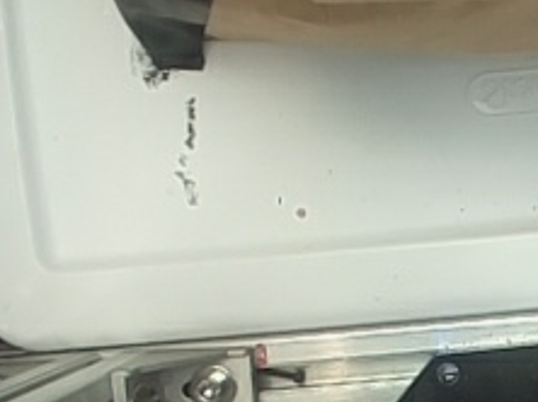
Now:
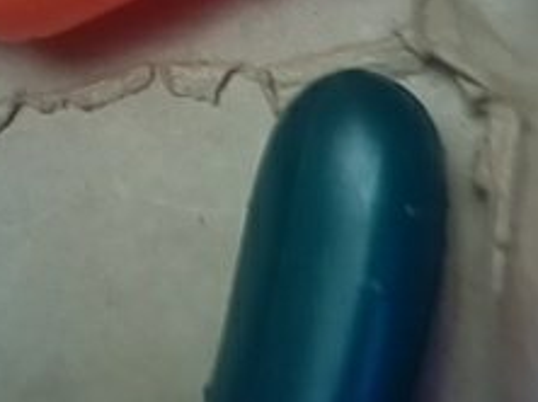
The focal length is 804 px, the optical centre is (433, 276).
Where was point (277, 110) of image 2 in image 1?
out of view
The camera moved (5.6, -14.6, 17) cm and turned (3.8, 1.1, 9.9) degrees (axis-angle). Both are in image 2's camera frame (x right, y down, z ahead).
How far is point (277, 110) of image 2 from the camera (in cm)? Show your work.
In image 1: out of view, so can't triangulate
Depth ≈ 10.6 cm
